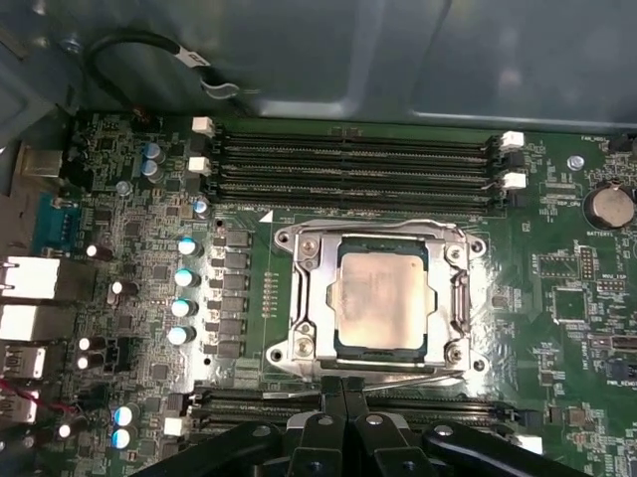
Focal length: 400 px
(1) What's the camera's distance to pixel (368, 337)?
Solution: Estimated at 17.7 centimeters.
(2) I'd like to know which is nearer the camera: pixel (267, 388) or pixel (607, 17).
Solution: Pixel (607, 17) is nearer.
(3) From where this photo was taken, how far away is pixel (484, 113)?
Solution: Maybe 19.4 centimeters.
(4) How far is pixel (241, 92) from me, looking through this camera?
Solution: Close to 19.1 centimeters.
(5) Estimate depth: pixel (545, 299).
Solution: Pixel (545, 299) sits about 18.8 centimeters away.
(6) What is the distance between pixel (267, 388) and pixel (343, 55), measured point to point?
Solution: It comes to 14.8 centimeters.
